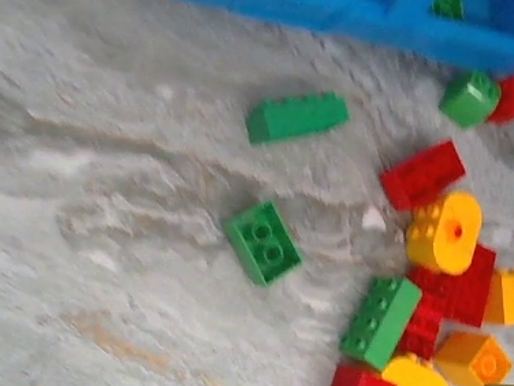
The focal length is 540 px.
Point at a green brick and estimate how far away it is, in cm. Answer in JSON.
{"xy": [279, 119], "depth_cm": 34.9}
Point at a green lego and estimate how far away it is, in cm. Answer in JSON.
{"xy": [379, 323], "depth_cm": 36.6}
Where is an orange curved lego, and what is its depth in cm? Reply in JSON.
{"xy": [409, 372], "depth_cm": 37.1}
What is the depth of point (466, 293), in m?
0.411
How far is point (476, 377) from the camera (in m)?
0.383
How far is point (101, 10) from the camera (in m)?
0.342
